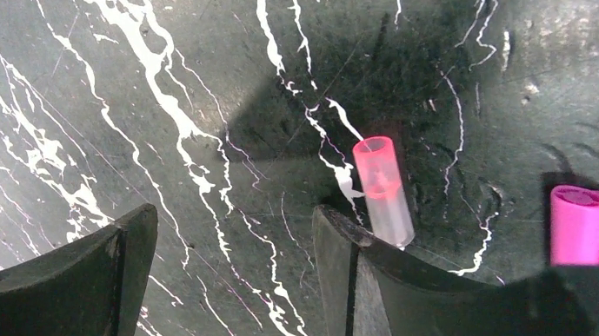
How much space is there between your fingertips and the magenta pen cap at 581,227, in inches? approx 4.3 in
